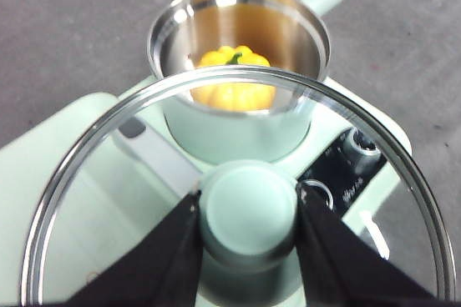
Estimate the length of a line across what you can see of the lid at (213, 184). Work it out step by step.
Physical size ~ 15.5 cm
Edges: (48, 183), (428, 187)
Size in the image = sqrt((428 - 48)**2 + (187 - 183)**2) = 380 px
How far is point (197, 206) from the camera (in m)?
0.11
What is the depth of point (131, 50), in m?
0.51
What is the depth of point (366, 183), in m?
0.34
